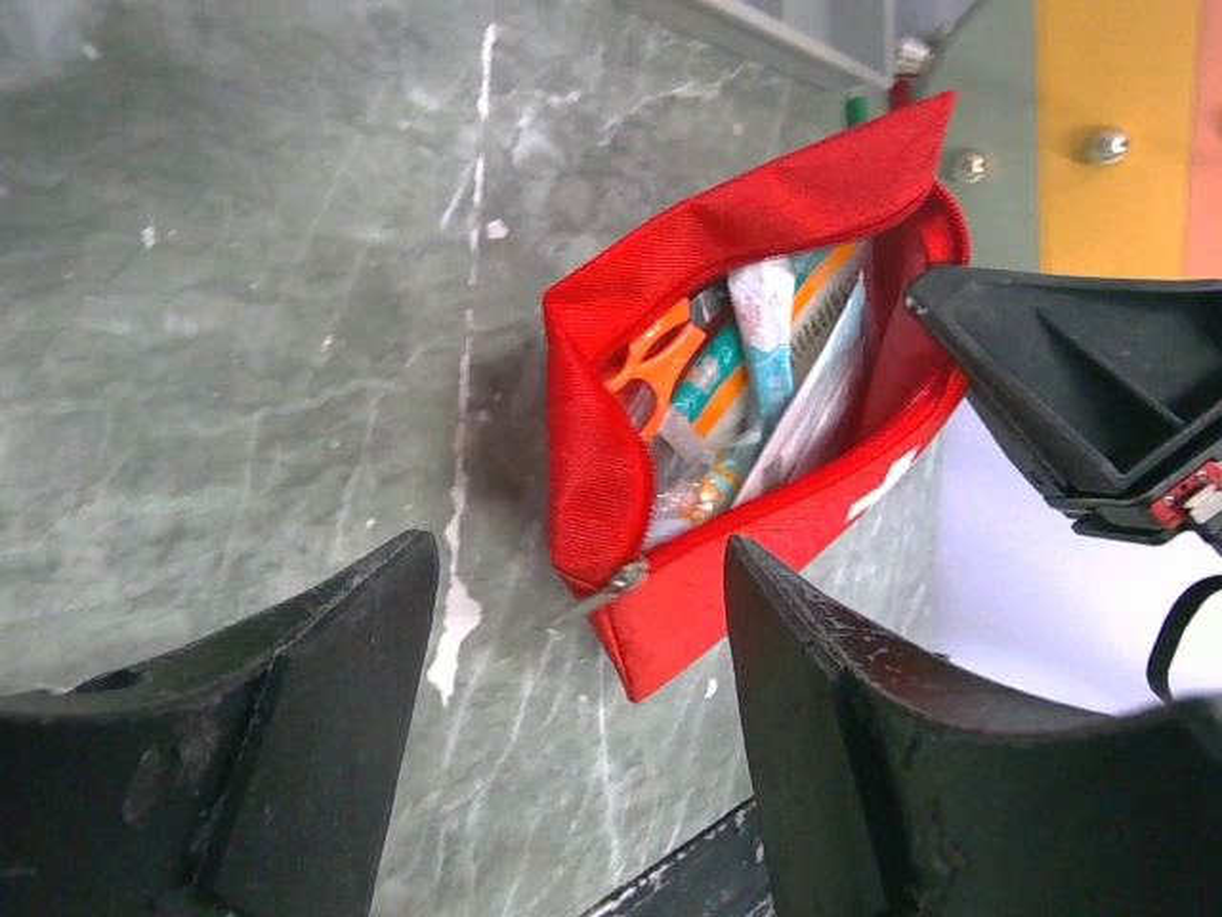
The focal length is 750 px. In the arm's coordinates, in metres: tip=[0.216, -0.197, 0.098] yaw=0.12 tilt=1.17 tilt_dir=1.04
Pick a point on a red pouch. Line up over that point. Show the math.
Red pouch: at (863, 182)
Spot straight below the gripper: (344, 525)
Error right in the image ≈ 0.077 m
Error up in the image ≈ 0.089 m
Image right, in the arm's axes = (cos(yaw), sin(yaw)) = (cos(0.12), sin(0.12)) = (0.993, 0.120)
Image up, in the arm's axes = (-sin(yaw), cos(yaw)) = (-0.120, 0.993)
Move = error right × image right + error up × image up = 0.077 × (0.993, 0.120) + 0.089 × (-0.120, 0.993) = (0.066, 0.098) m
Target = tip + move = (0.216, -0.197) + (0.066, 0.098) = (0.282, -0.099) m
Distance to move = √(0.066² + 0.098²) = 0.118 m
Lined up before the move (within 0.02 m)? 0.118 ≥ 0.02, so no
